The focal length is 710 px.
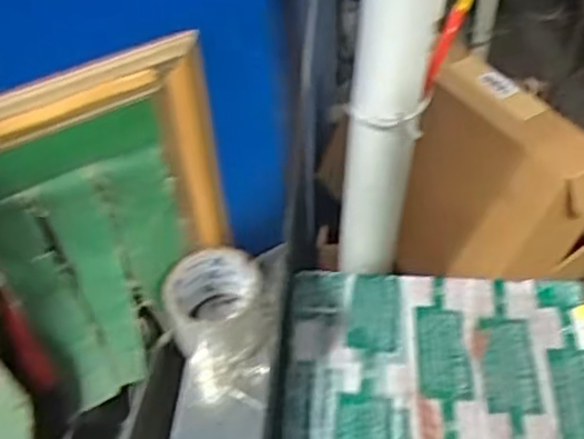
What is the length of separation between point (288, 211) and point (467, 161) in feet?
1.255

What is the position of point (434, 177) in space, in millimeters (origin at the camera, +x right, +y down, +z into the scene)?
(181, -53, 895)

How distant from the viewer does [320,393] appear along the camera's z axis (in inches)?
28.35

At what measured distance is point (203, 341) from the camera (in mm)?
657

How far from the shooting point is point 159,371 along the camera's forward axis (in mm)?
686

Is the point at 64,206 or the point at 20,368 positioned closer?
the point at 64,206

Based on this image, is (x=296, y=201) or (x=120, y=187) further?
(x=296, y=201)

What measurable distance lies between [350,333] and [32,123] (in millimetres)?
407

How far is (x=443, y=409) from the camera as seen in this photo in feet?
2.312

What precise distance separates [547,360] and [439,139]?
29.8 cm

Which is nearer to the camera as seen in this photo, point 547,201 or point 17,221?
point 17,221

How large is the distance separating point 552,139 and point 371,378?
0.387m

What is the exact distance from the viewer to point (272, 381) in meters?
0.661

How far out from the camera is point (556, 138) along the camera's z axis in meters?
0.879

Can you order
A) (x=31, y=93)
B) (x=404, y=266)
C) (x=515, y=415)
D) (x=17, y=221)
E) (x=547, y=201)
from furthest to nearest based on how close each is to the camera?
(x=404, y=266) > (x=547, y=201) > (x=515, y=415) > (x=17, y=221) > (x=31, y=93)

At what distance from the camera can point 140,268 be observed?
0.634 metres

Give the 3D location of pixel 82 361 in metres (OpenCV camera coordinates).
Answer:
(-0.186, 0.126, 0.638)

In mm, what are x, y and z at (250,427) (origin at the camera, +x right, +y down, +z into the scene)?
(-36, 178, 619)

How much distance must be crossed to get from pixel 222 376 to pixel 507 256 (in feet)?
1.261

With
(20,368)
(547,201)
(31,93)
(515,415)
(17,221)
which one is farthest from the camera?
(547,201)

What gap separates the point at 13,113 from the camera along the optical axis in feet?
1.590

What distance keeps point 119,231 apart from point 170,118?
4.41 inches

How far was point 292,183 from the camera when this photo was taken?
118.5 cm
